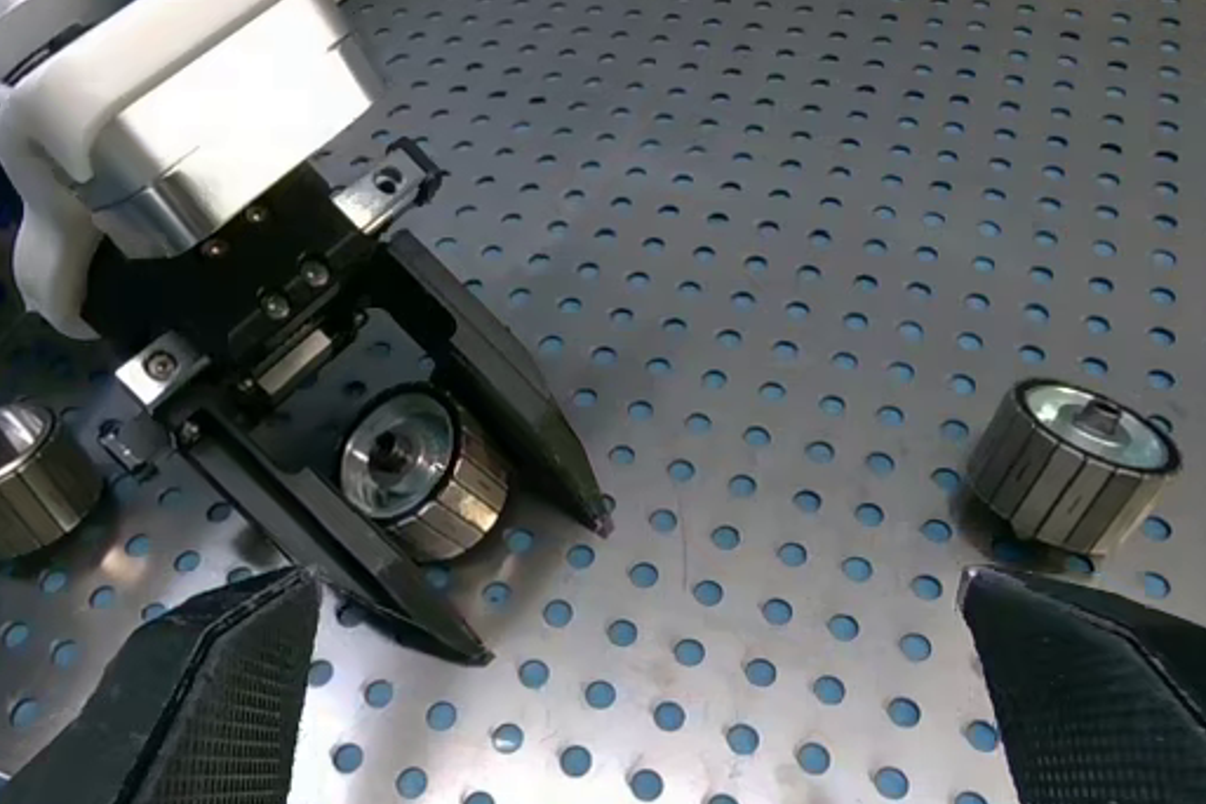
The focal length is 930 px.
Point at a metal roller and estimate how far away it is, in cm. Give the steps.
Location: (1068, 461)
Edge pixels: (996, 413), (1138, 521)
Span in the image = sqrt((1138 - 996)**2 + (521 - 413)**2) = 178 px
Physical span ~ 3.6 cm
Depth = focal length * physical span / span in the image = 930 * 3.6 / 178 = 18.8 cm
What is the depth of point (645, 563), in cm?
21.6
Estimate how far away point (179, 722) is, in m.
0.069
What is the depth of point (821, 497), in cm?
22.3
